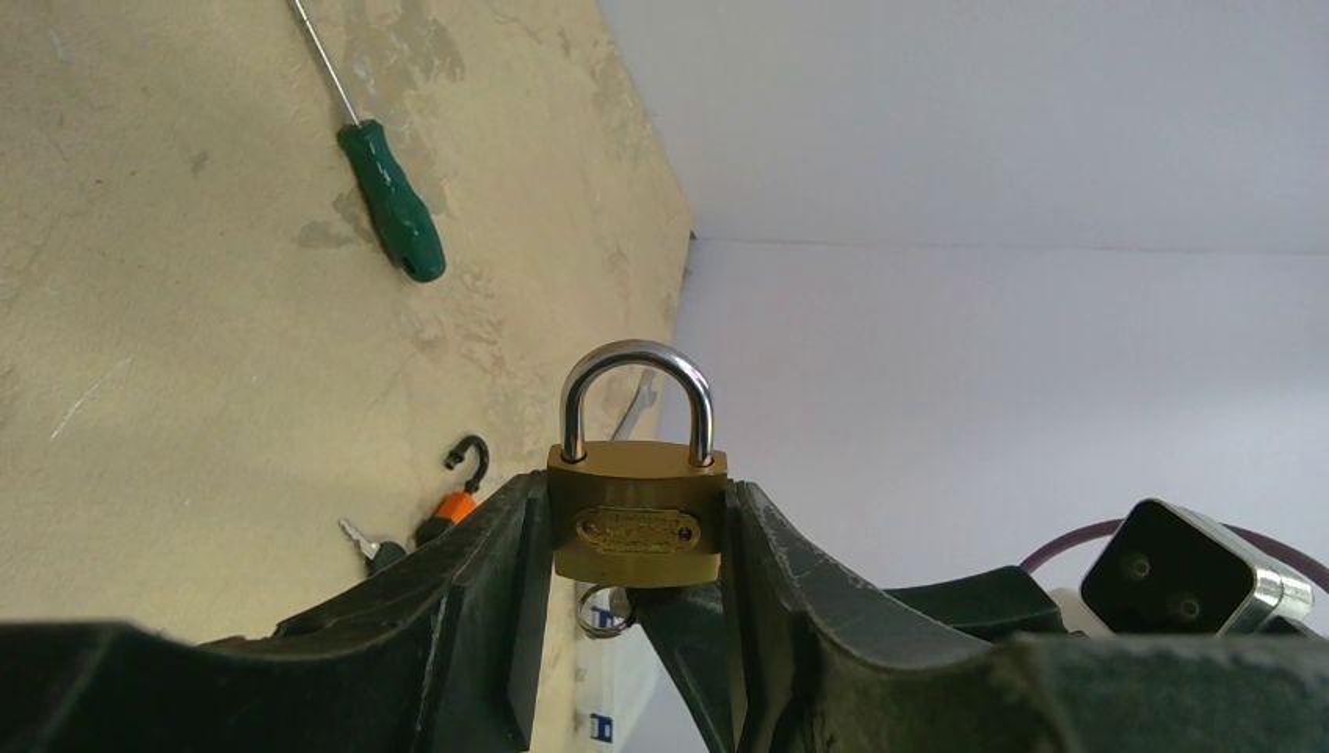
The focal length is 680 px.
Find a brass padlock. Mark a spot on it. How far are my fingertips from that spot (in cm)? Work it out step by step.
Where the fingertips would meet: at (638, 493), depth ≈ 14.8 cm
Brass padlock: at (633, 490), depth ≈ 12.9 cm
Ahead = object depth − fingertip depth = 12.9 − 14.8 = -1.9 cm
Right of the fingertips ≈ 0.0 cm
Down from the fingertips ≈ -0.4 cm
Straight-line distance = √(ahead² + right² + down²) = √((-1.9)² + 0.0² + (-0.4)²) = 1.9 cm
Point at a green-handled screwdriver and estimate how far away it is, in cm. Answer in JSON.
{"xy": [398, 212], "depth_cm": 34.6}
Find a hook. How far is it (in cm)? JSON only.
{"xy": [472, 443], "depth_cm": 45.7}
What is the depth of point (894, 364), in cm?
85.2
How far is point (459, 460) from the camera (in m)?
0.44
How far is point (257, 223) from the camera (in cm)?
29.0
